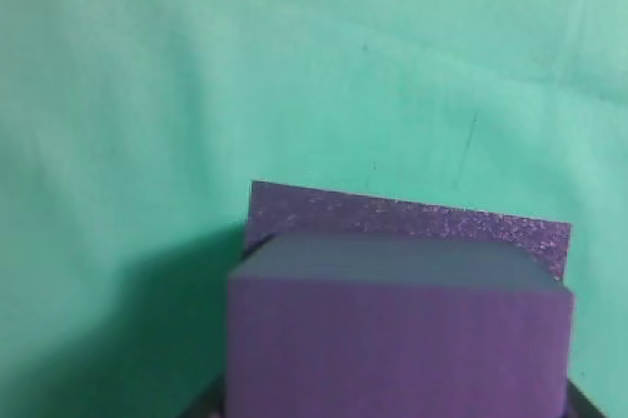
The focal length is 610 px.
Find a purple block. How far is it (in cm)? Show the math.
Location: (397, 364)
Endpoints: (226, 401), (563, 408)
Apparent size = sqrt((563 - 226)^2 + (408 - 401)^2) = 337 px
Actual size ≈ 5.3 cm
Depth = focal length * actual size / apparent size = 610 * 5.3 / 337 = 9.6 cm
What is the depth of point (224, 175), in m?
0.231
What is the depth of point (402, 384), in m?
0.095
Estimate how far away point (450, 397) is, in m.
0.096
